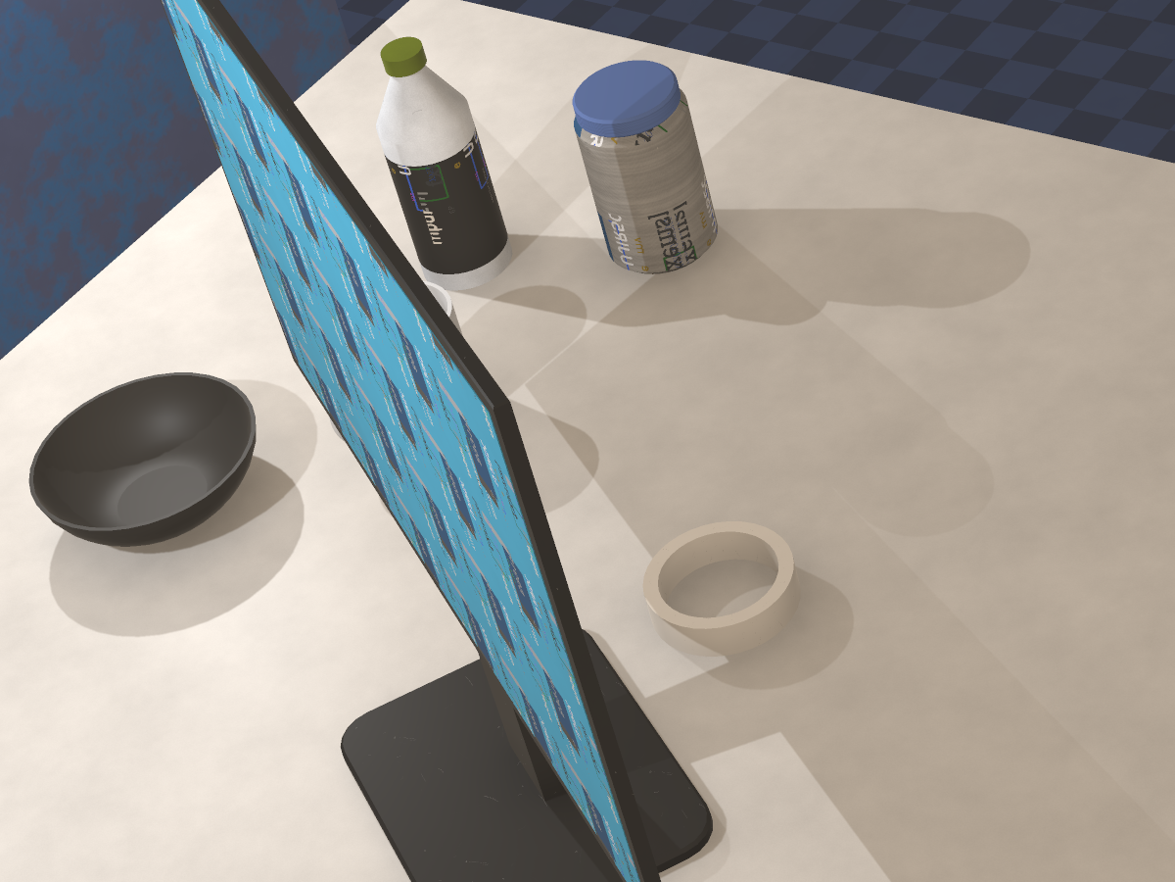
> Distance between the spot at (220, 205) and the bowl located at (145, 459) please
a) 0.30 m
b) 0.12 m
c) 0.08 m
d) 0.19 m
a
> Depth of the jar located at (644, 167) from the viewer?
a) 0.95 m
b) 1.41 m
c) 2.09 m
c
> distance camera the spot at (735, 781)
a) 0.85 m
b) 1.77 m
b
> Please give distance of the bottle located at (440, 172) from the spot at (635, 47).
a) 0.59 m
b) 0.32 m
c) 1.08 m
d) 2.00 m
b
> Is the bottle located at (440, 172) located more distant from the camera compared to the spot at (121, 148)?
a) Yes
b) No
b
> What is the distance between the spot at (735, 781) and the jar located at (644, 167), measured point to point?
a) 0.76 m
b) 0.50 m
b
